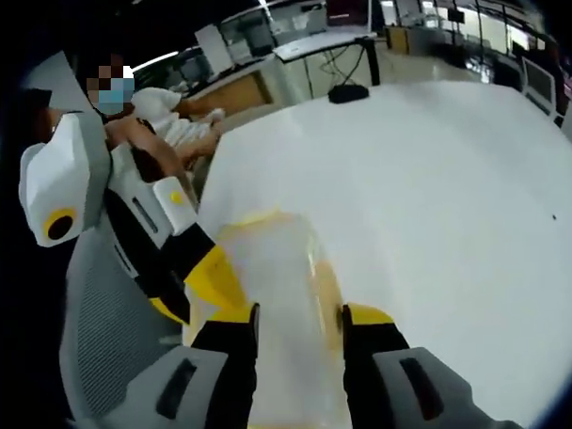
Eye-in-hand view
[request] I want the depth gap: how far behind the surface at column 369, row 232 is the surface at column 325, row 169?
[reply] around 8.0cm
[request] How far is the surface at column 262, row 322 from where the picture was taken?
[reply] around 18.7cm
[request] Estimate the real-world distance between the surface at column 205, row 143 and the surface at column 293, row 382.
[reply] around 68.2cm
[request] Now determine: the surface at column 281, row 286 or the surface at column 205, row 143, which is farther from the camera?
[reply] the surface at column 205, row 143
[request] Now find how far the surface at column 369, row 232 is from the surface at column 262, row 322.
[reply] around 15.0cm
[request] Depth reading at the surface at column 378, row 269?
[reply] around 17.7cm
